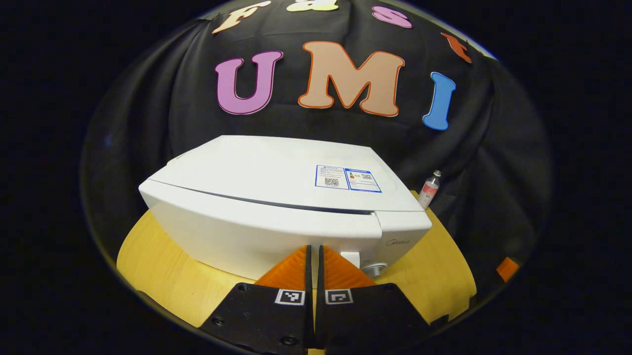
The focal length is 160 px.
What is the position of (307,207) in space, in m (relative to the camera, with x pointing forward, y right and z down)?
(0.147, -0.008, 0.029)

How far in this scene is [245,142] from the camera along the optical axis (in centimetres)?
29.5

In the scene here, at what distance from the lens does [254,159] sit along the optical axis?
22.2 centimetres

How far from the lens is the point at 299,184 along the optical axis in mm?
178

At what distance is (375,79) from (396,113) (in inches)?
6.02

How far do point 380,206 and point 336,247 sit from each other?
67mm

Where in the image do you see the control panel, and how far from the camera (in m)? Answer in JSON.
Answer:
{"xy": [395, 241], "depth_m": 0.145}

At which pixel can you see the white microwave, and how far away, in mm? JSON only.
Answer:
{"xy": [276, 197], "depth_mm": 153}

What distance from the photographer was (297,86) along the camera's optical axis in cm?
43.6

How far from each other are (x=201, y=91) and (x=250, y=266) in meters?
0.789

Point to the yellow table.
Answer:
[158, 266]

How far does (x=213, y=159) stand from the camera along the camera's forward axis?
0.211 metres

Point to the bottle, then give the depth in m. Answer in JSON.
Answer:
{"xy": [429, 189], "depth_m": 0.450}

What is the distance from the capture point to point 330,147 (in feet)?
1.020

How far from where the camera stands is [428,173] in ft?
1.825

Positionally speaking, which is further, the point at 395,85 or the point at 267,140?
the point at 395,85

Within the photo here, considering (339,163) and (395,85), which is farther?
(395,85)

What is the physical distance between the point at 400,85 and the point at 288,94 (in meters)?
0.392

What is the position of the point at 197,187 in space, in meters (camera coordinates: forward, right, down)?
(0.146, -0.137, 0.010)

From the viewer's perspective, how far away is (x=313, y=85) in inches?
16.75

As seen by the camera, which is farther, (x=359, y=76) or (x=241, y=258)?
(x=359, y=76)
